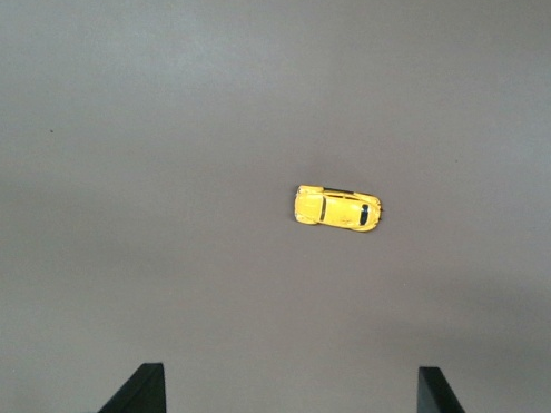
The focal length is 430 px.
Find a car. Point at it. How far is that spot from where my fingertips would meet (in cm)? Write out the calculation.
Where the fingertips would meet: pixel (295, 375), depth ≈ 16.4 cm
Car: pixel (336, 208), depth ≈ 51.4 cm
Ahead = object depth - fingertip depth = 51.4 - 16.4 = 35.0 cm
Right of the fingertips ≈ 2.7 cm
Down from the fingertips ≈ -7.2 cm
Straight-line distance = sqrt(ahead^2 + right^2 + down^2) = sqrt(35.0^2 + 2.7^2 + (-7.2)^2) = 35.8 cm
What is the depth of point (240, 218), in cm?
56.1
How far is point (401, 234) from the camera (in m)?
0.549
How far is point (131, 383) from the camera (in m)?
0.134
